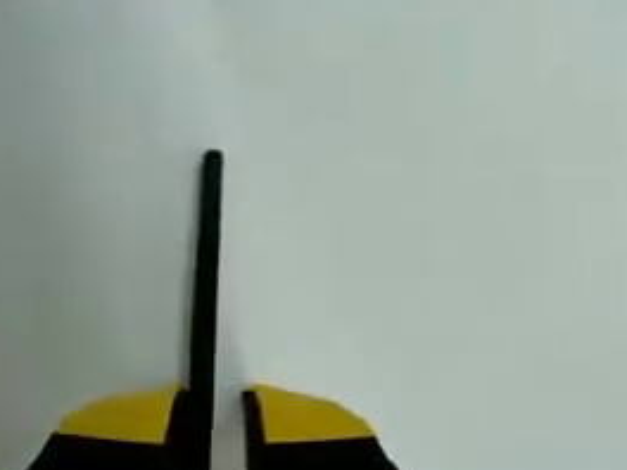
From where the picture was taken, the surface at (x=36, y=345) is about 0.119 m away.
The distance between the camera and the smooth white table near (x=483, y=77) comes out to 0.211 m.
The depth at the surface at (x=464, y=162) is 0.185 m.
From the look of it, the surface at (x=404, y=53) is 0.204 m from the camera.
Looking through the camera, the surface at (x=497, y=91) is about 0.210 m away.
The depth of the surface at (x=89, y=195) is 0.142 m.
